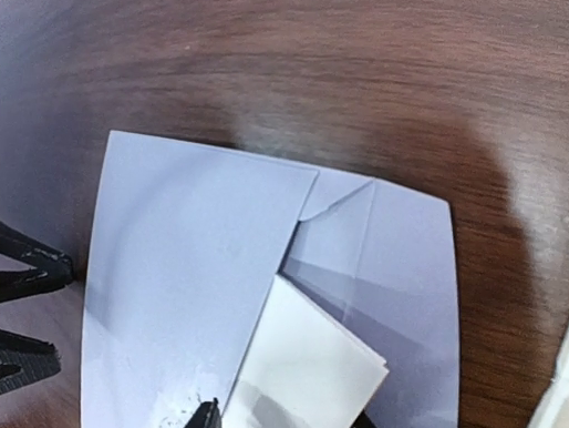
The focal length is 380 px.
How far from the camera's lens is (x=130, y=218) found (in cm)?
13.2

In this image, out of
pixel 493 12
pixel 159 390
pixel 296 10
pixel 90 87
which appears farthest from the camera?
pixel 90 87

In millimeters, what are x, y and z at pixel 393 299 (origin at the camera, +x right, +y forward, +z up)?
(27, 88, -21)

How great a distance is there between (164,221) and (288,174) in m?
0.048

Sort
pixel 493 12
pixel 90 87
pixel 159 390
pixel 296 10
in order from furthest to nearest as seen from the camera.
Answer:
pixel 90 87 > pixel 159 390 > pixel 296 10 > pixel 493 12

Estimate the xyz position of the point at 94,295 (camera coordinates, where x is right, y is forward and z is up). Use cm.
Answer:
(-8.1, 14.4, -3.5)

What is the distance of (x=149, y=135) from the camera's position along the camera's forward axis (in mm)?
128

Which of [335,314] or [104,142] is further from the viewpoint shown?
[104,142]

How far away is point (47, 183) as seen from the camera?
0.550ft

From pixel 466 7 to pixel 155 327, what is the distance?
0.457 feet

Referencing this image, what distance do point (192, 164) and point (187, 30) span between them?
0.166ft

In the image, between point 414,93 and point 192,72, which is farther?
point 192,72

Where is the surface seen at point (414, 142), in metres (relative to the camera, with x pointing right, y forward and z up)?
(0.032, 0.087, 0.017)

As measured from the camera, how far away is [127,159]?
5.25 inches

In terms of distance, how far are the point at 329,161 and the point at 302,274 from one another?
0.031m

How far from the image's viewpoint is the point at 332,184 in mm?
96

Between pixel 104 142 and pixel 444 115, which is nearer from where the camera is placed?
pixel 444 115

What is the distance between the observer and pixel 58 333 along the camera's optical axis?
16.5cm

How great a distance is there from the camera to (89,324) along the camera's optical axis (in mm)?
147

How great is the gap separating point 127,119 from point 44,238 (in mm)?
88

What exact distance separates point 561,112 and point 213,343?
4.56 inches

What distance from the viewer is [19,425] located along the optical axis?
0.702 feet

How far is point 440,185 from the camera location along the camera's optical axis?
0.084 meters
